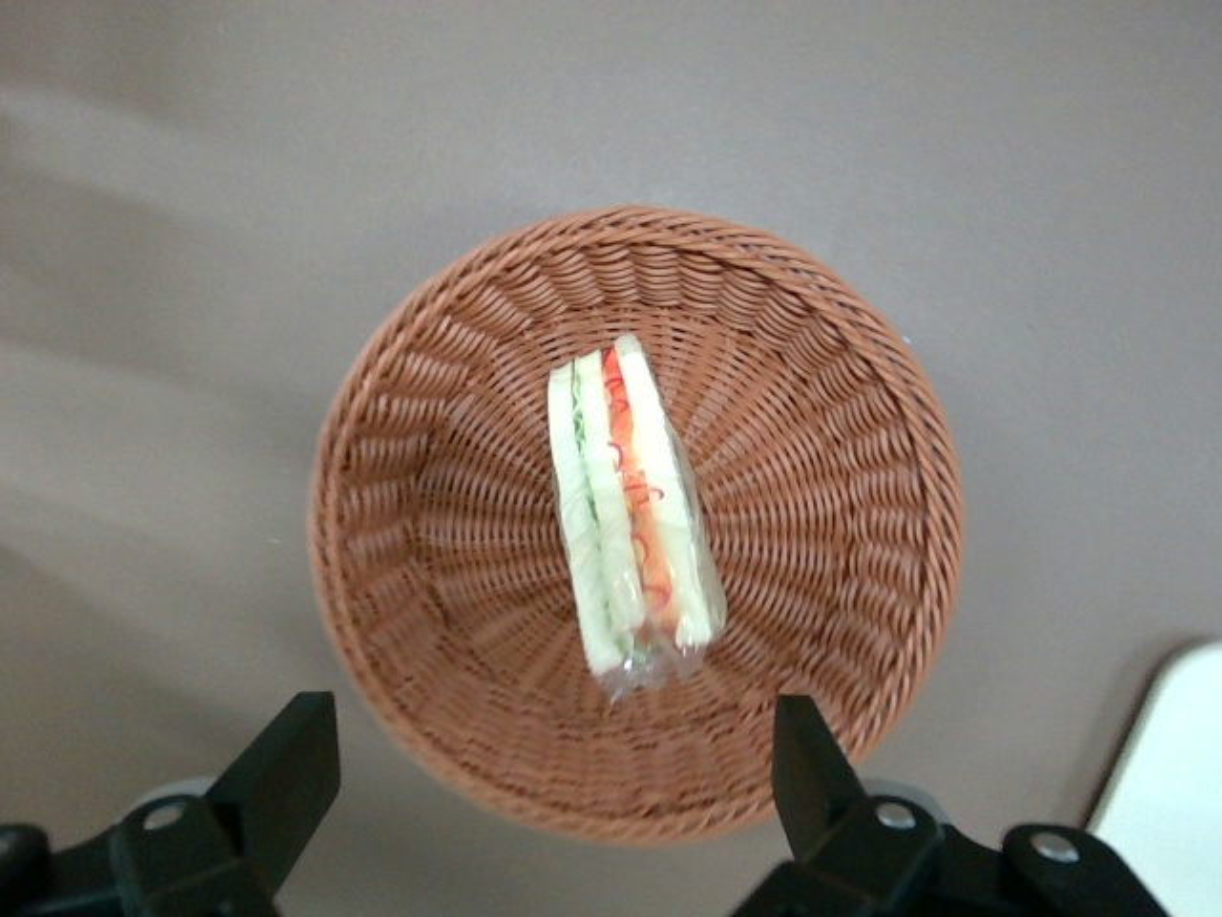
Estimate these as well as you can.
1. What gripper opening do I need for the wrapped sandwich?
~5.3cm.
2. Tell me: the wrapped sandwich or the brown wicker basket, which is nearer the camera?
The wrapped sandwich.
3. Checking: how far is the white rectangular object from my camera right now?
~39.9cm.
